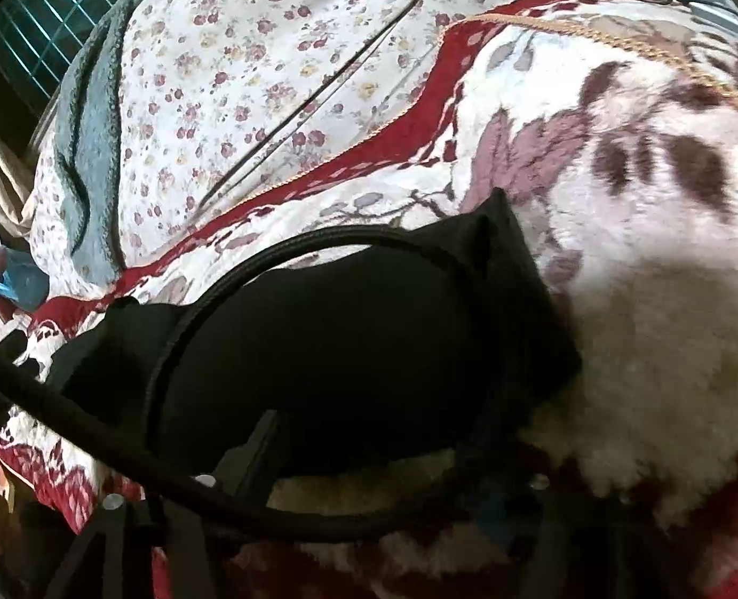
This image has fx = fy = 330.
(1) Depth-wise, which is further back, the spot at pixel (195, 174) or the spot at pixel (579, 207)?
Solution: spot at pixel (195, 174)
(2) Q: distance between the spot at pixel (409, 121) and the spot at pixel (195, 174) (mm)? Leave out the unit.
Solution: 353
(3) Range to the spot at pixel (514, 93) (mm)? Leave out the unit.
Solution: 153
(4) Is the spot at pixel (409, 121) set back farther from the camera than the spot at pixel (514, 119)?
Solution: Yes
